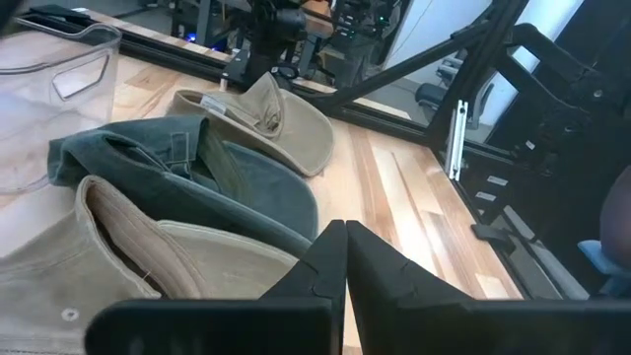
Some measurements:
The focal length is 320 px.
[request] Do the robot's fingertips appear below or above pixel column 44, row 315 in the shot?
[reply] above
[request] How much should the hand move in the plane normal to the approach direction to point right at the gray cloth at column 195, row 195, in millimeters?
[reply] left: 91 mm, down: 25 mm
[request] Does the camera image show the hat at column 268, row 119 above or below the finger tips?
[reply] above
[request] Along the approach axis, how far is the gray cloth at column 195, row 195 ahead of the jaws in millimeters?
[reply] 97 mm
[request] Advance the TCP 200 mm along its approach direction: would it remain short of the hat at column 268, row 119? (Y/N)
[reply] Y
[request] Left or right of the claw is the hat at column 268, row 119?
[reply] left
